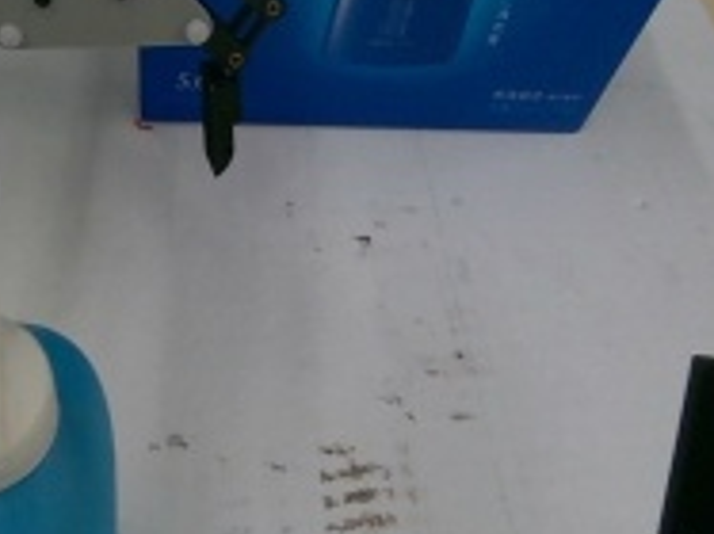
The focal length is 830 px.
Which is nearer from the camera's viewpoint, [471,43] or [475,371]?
[475,371]

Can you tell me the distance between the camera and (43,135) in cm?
43.2

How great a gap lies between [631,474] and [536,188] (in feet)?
0.53

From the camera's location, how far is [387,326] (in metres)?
0.40

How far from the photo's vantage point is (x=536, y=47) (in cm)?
44.6

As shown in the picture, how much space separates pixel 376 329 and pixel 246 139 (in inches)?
5.29

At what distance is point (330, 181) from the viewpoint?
17.64 inches

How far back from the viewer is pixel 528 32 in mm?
436

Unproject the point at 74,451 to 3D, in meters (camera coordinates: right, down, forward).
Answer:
(-0.056, 0.037, 0.158)

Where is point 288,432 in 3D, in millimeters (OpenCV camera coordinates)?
(-30, 72, 356)

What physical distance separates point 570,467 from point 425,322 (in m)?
0.09

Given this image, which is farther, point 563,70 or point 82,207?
point 563,70

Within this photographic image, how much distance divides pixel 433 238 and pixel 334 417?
11.8 centimetres

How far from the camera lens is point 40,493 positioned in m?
0.15

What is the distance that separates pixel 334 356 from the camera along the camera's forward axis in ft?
1.26

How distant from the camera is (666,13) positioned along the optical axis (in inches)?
23.04

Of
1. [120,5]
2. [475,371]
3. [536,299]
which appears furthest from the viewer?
[536,299]

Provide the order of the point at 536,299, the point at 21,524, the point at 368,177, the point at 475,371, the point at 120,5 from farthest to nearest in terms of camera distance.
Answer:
1. the point at 368,177
2. the point at 536,299
3. the point at 475,371
4. the point at 120,5
5. the point at 21,524

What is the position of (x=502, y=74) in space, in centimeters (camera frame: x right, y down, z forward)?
(7.1, -9.7, 45.6)

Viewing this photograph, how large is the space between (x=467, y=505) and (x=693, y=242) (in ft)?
0.66

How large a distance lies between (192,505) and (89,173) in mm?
189

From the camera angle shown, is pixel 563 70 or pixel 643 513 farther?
pixel 563 70

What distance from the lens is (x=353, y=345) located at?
38.9 cm
